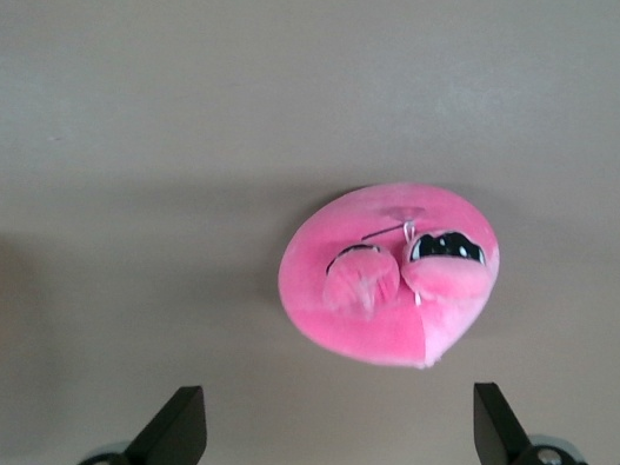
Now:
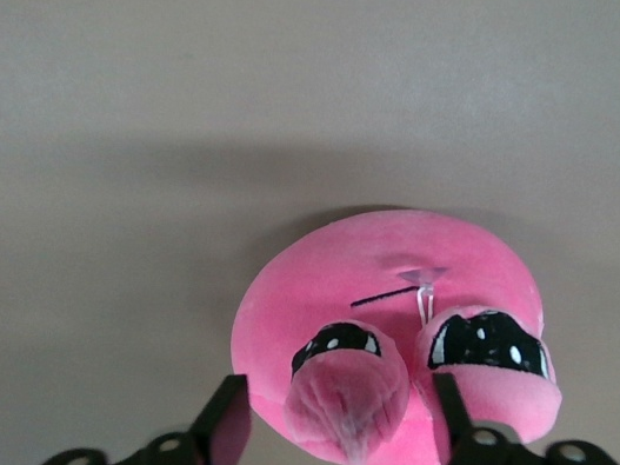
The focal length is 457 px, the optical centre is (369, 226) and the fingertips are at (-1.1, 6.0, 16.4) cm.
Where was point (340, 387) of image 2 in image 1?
[357, 266]
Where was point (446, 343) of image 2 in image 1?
[420, 248]
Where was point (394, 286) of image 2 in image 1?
[389, 225]
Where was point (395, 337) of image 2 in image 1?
[390, 251]
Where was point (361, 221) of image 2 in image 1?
[365, 191]
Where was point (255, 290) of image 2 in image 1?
[295, 240]
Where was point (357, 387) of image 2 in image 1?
[366, 264]
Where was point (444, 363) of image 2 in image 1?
[419, 258]
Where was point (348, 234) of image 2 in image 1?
[357, 199]
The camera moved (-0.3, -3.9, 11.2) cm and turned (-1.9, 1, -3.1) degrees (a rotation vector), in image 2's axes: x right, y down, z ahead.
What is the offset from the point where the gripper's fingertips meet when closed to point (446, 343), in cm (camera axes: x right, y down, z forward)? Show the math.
In image 1: (420, 248)
Lens distortion: small
With the camera's turn undone = (420, 248) rotated by (1.9, -1, 3.1) degrees = (411, 235)
Shift in y = 235 - 343 = -108 px
Pixels from centre = 235 - 226 = 9 px
Depth = (focal length * move down - pixels from centre * move ahead) / shift = (457 * (-3.9) - 9 * 11.2) / (-108) = (-1782.3 - 100.8) / (-108) = -1883.1 / (-108) = 17.4 cm
Right of the camera = (x - centre x) * depth / focal length = (446 - 369) * 17.4 / 457 = 2.9 cm
Down from the camera = (y - centre y) * depth / focal length = (343 - 226) * 17.4 / 457 = 4.5 cm
From the fingertips = (right, down, depth) - fingertips = (2.9, 4.5, 17.4) - (-1.1, 6.0, 16.4) = (4.0, -1.5, 1.0) cm
Between the fingers? maybe
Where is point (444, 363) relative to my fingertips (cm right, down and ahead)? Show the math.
In image 1: (419, 258)
Lens distortion: small
With the camera's turn undone = (419, 258) rotated by (1.9, -1, 3.1) degrees = (409, 245)
Shift in y = 245 - 363 = -118 px
Pixels from centre = 245 - 226 = 19 px
Depth = (focal length * move down - pixels from centre * move ahead) / shift = (457 * (-3.9) - 19 * 11.2) / (-118) = (-1782.3 - 212.8) / (-118) = -1995.1 / (-118) = 16.9 cm
Right of the camera = (x - centre x) * depth / focal length = (444 - 369) * 16.9 / 457 = 2.8 cm
Down from the camera = (y - centre y) * depth / focal length = (363 - 226) * 16.9 / 457 = 5.1 cm
From the fingertips = (right, down, depth) - fingertips = (2.8, 5.1, 16.9) - (-1.1, 6.0, 16.4) = (3.9, -0.9, 0.5) cm
Between the fingers? maybe
